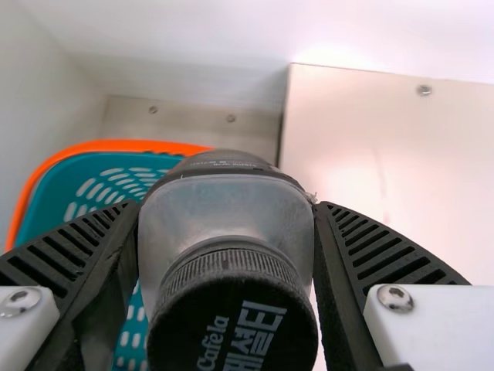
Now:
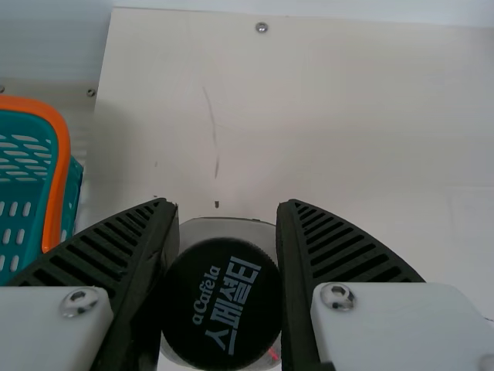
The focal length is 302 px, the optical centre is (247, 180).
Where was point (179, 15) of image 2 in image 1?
[351, 74]
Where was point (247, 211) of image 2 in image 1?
hidden
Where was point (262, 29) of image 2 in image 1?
[424, 93]
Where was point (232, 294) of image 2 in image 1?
moved
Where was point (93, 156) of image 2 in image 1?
hidden
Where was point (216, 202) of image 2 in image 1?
hidden
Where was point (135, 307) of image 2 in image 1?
on the gripper
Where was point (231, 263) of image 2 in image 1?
moved
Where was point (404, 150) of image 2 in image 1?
out of view
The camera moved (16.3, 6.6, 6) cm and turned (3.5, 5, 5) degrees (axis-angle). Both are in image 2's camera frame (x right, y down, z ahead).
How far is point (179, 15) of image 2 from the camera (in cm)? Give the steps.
In image 1: (351, 74)
Lens distortion: small
Without the rotation = (351, 74) rotated by (-3.5, -5, -5) degrees = (312, 89)
Disparity in x = 312 - 179 = 133 px
Pixels from centre = 312 - 247 = 65 px
Depth = (focal length · move right - pixels from centre · move ahead) / disparity = (302 · 16.3 - 65 · 6) / 133 = (4922.6 - 390) / 133 = 4532.6 / 133 = 34.1 cm
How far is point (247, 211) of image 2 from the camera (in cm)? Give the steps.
In image 1: hidden, so can't triangulate
Depth by eye ≈ 28.4 cm
